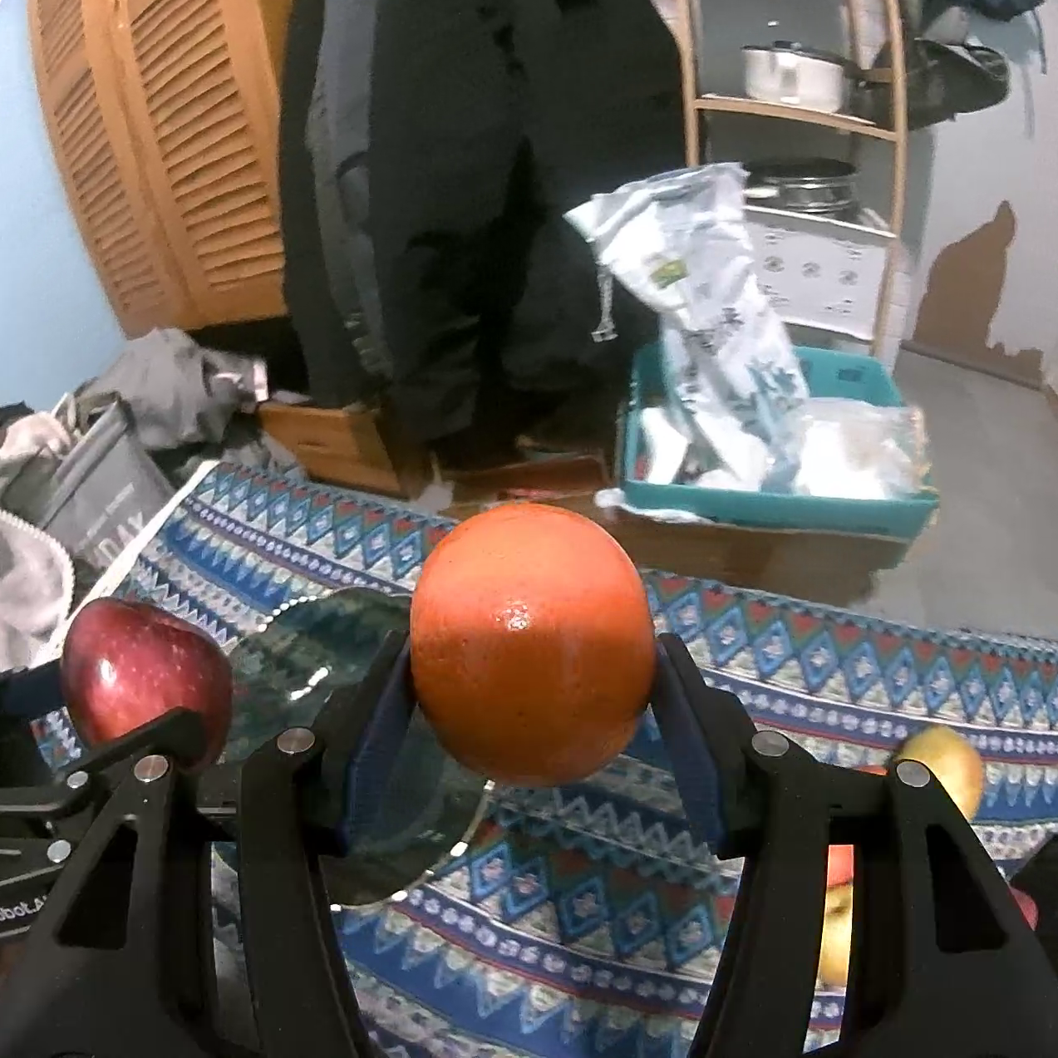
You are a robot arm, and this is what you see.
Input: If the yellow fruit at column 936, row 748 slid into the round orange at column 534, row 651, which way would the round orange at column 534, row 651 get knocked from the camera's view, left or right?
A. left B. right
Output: A
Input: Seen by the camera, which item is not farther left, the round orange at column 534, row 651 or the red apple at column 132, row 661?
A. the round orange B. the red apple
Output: A
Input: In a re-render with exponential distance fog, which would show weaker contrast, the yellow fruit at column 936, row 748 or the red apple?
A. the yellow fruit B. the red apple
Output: A
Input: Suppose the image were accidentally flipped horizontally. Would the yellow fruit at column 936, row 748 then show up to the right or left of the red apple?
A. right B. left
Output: B
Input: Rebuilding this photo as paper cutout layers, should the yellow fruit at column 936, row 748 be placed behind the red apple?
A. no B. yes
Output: B
